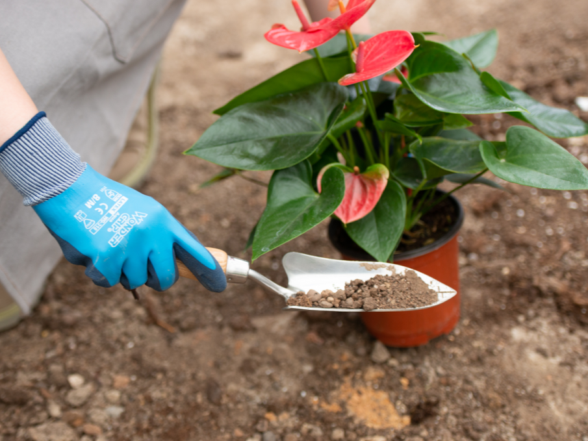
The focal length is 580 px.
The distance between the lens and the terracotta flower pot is 46 centimeters.
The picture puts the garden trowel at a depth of 45 centimeters.
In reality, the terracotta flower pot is 13 centimeters wide.
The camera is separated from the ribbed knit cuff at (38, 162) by 40 centimeters.
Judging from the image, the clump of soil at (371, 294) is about 11 centimeters long.
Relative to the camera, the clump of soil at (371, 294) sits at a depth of 42 centimeters.
